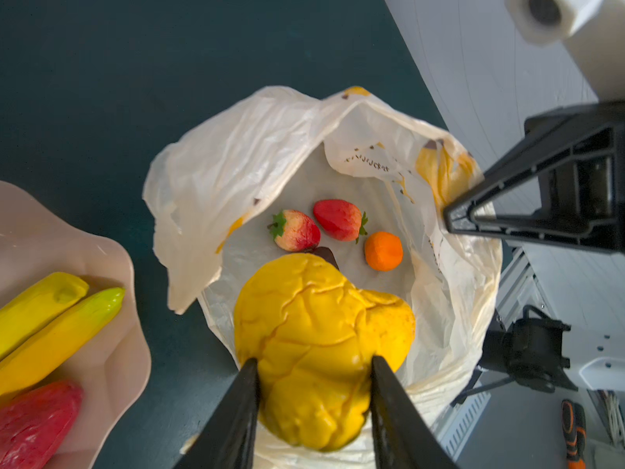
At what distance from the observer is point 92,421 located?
215mm

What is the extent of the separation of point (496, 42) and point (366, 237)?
0.47 metres

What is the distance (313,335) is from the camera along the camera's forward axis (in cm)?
8.3

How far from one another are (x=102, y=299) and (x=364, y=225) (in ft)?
1.12

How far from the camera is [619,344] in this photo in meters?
0.33

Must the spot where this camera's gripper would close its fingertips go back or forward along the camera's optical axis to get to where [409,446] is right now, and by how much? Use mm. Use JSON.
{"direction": "back", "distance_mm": 35}

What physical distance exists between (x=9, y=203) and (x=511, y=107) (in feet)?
2.52

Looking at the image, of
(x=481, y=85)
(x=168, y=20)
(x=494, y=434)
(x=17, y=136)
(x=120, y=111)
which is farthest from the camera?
(x=481, y=85)

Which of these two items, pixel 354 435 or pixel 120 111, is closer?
pixel 354 435

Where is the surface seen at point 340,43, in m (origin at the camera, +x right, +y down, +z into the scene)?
(0.055, -0.352, 0.510)

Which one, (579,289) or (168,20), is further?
(579,289)

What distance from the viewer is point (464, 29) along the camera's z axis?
0.55 m

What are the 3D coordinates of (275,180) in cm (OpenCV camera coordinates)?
(-2.1, -2.9, 15.0)

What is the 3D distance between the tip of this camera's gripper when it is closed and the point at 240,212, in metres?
0.09

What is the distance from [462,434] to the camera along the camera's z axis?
443mm

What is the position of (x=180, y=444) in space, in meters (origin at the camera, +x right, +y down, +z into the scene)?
(-0.134, 0.199, 0.269)

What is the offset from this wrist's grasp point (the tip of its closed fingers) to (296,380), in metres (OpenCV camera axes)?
(-0.005, -0.007, -0.015)

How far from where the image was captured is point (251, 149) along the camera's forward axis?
153 mm

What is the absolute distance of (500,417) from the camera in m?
0.50

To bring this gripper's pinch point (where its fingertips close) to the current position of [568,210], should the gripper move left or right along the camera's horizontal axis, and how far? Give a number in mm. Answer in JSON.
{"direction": "right", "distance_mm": 138}

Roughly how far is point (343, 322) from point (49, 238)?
28.3 cm

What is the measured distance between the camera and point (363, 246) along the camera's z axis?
0.42 m

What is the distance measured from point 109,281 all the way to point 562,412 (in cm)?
89.8

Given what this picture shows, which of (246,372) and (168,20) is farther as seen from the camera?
(168,20)

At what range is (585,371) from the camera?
339 mm

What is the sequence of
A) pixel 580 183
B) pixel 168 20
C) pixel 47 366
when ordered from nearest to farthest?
pixel 580 183, pixel 47 366, pixel 168 20

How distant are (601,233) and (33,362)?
0.39 m
